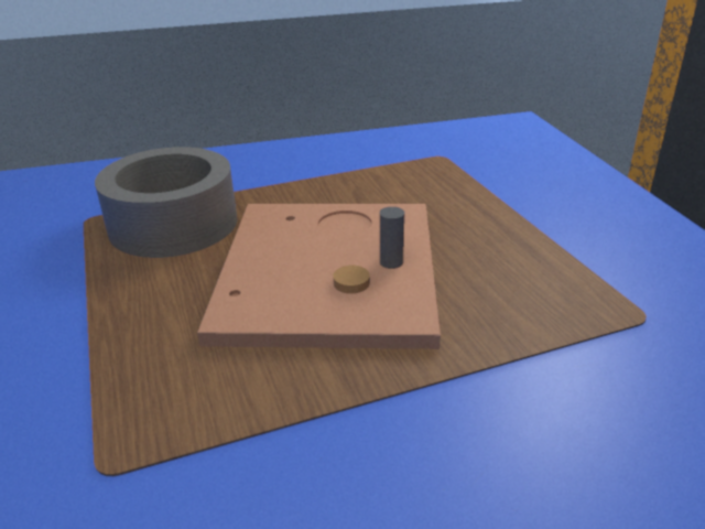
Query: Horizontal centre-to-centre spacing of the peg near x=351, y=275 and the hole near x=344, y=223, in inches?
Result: approximately 3.4 inches
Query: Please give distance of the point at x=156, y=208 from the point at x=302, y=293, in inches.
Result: approximately 5.3 inches
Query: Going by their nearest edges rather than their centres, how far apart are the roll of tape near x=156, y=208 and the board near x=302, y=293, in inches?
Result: approximately 0.3 inches
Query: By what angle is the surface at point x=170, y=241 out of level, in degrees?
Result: approximately 90°
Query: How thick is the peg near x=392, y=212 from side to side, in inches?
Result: approximately 0.7 inches
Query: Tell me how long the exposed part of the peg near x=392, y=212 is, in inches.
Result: approximately 1.6 inches
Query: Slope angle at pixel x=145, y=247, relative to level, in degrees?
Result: approximately 90°
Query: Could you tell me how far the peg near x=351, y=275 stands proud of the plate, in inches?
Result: approximately 0.3 inches
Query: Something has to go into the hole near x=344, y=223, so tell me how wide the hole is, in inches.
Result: approximately 1.7 inches
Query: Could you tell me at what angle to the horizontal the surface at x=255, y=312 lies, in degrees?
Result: approximately 0°
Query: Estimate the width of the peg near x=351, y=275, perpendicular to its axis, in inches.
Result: approximately 1.0 inches
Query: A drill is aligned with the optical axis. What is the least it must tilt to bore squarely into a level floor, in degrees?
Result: approximately 58°
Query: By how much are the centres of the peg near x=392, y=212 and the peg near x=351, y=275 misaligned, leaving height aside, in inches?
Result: approximately 1.5 inches
